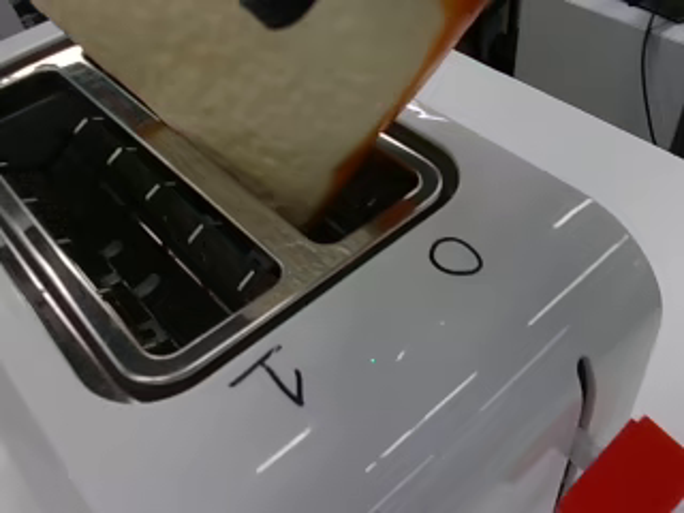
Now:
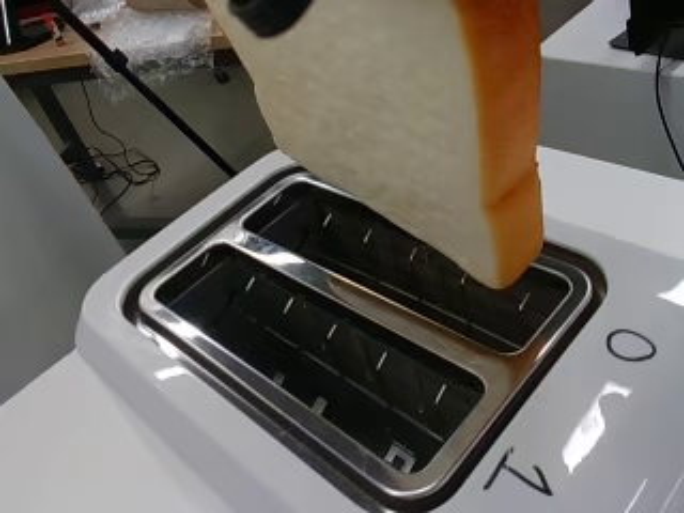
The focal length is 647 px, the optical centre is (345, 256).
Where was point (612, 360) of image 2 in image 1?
[430, 269]
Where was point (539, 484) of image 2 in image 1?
[293, 390]
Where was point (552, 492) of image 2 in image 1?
[304, 402]
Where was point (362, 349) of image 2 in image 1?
[181, 219]
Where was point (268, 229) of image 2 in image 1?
hidden
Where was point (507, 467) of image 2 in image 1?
[266, 366]
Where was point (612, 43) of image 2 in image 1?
out of view
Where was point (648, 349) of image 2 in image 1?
[474, 264]
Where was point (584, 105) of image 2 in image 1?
[569, 51]
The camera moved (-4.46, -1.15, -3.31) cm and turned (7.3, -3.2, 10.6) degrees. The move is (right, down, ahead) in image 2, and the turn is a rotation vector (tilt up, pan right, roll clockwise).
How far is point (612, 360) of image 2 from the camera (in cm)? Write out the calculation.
Match in image 1: (430, 269)
Lens distortion: small
With the camera's turn undone = (430, 269) rotated by (-7.3, 3.2, -10.6) degrees = (477, 333)
Parallax in x = 477 - 612 = -135 px
Pixels from centre = 477 - 345 = 132 px
Depth = (focal length × move right - pixels from centre × move ahead) / parallax = (647 × (-4.46) - 132 × (-3.31)) / (-135) = (-2885.62 - (-436.92)) / (-135) = -2448.7 / (-135) = 18.1 cm
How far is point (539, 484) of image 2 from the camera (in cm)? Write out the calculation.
Match in image 1: (293, 390)
Lens distortion: small
With the camera's turn undone = (293, 390) rotated by (-7.3, 3.2, -10.6) degrees = (362, 482)
Parallax in x = 362 - 539 = -177 px
Pixels from centre = 362 - 345 = 17 px
Depth = (focal length × move right - pixels from centre × move ahead) / parallax = (647 × (-4.46) - 17 × (-3.31)) / (-177) = (-2885.62 - (-56.27)) / (-177) = -2829.35 / (-177) = 16.0 cm
